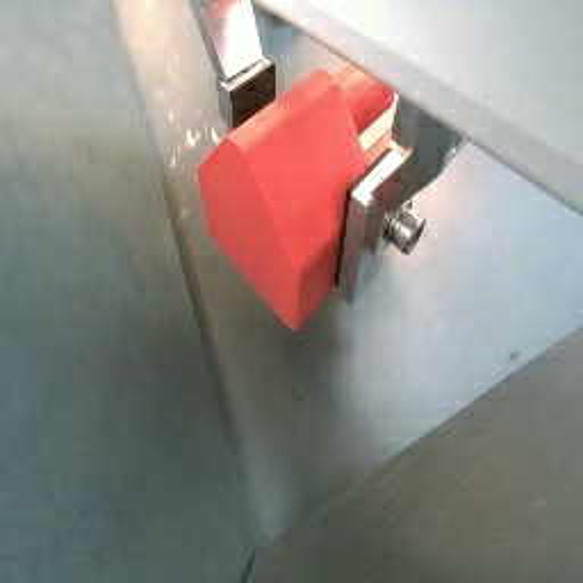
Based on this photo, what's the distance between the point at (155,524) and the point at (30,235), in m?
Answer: 0.085 meters
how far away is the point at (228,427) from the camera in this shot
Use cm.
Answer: 14.7 centimeters
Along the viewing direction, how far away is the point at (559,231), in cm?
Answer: 18.8 centimeters
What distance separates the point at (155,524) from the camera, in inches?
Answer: 4.0 inches
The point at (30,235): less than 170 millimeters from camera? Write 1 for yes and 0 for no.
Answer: 1
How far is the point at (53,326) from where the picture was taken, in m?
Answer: 0.111 meters
